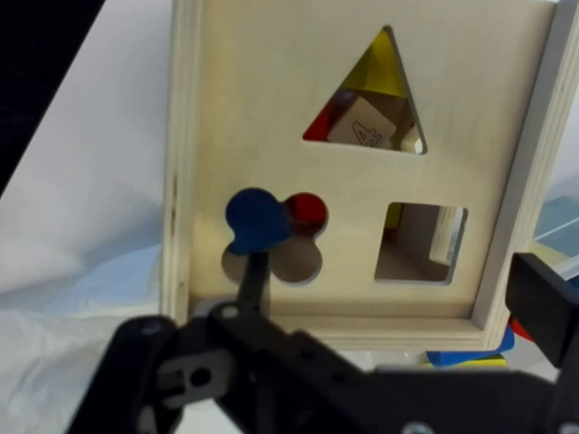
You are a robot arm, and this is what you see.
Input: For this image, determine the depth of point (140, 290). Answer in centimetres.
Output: 24.4 cm from the camera.
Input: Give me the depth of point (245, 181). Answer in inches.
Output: The camera is 6.2 in from point (245, 181).
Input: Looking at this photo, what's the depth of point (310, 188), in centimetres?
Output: Approximately 16.2 cm.
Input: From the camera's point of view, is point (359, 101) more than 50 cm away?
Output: no
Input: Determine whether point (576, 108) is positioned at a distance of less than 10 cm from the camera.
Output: no
